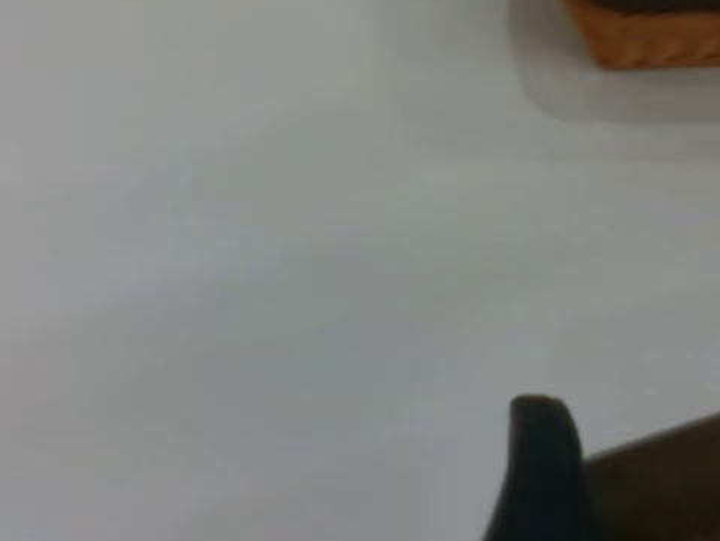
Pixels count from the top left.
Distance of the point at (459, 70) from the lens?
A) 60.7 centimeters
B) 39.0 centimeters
A) 60.7 centimeters
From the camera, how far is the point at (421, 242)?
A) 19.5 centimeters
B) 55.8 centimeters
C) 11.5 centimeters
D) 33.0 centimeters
B) 55.8 centimeters
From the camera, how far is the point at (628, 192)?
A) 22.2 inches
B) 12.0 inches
A) 22.2 inches
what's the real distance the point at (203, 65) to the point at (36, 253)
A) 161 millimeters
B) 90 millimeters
A) 161 millimeters
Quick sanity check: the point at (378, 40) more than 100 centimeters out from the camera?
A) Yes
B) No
B) No
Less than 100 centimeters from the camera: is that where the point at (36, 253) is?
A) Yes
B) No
A) Yes
